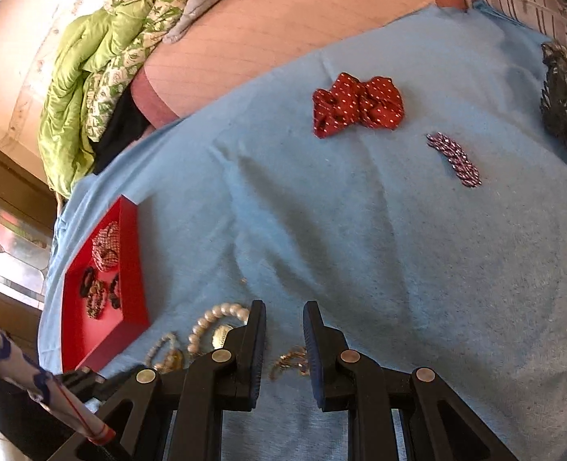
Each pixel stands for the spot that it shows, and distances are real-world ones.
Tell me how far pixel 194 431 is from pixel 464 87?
319mm

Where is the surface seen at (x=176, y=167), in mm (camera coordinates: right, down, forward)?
(-168, -100, 357)

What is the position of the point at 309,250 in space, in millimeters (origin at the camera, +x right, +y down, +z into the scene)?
(19, 15, 180)

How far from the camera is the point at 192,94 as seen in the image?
1.488 feet

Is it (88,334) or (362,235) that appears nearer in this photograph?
(362,235)

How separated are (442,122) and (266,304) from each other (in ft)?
0.71

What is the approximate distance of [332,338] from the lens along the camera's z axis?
88mm

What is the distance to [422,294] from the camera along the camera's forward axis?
0.13 m

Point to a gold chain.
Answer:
(291,363)

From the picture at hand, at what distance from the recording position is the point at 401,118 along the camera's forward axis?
0.18 m

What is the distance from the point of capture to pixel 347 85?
200mm

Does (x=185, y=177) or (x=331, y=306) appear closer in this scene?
(x=331, y=306)

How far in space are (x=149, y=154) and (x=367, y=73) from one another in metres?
0.44

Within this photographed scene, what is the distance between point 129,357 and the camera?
8.63 inches

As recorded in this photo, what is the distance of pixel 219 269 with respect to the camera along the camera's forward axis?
0.21m

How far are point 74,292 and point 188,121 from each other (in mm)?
418

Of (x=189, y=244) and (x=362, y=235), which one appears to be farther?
(x=189, y=244)

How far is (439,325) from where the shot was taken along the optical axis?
0.12 m
